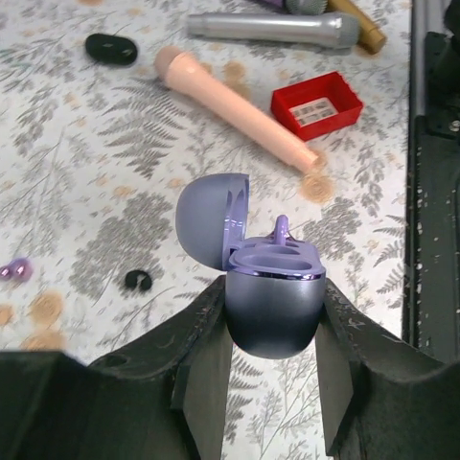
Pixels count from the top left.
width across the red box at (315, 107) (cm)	10.7
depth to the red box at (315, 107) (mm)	540
